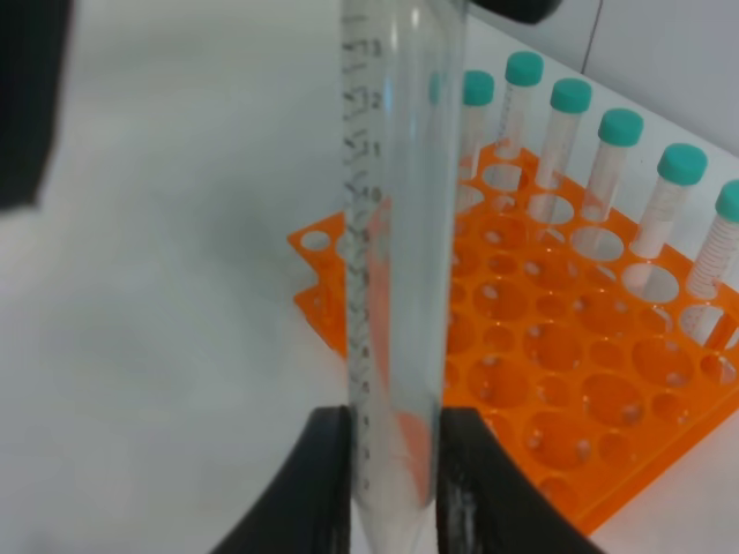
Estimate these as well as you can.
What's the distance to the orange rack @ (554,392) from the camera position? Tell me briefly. 32.8 centimetres, roughly.
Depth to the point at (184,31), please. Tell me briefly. Somewhere near 64.8 centimetres.
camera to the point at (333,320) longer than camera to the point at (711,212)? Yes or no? No
